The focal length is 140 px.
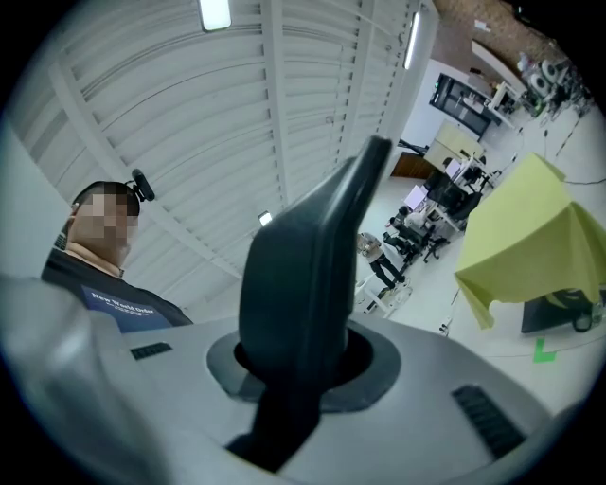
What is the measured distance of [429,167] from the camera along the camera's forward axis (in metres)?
5.05

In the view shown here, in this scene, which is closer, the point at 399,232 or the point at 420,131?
the point at 399,232

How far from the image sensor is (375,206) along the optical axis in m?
4.66

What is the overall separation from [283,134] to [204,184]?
1.19 m

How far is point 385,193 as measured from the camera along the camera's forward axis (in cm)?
501.5

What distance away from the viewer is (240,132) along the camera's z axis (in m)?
1.39

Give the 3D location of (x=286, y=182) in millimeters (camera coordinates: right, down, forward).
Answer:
(-299, -926, 2270)

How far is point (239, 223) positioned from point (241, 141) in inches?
55.63

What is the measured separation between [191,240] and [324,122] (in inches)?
112.04

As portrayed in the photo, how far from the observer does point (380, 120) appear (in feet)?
9.24

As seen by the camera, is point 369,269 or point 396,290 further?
point 369,269

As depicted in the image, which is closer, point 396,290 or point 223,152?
point 223,152

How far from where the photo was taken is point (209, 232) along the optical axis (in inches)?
84.23

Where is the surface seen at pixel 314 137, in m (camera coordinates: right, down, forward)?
(0.177, -1.719, 2.154)

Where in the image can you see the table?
(530, 236)

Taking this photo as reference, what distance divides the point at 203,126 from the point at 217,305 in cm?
395.6

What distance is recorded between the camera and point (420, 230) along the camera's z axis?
2.40m

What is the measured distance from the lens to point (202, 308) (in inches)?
127.31
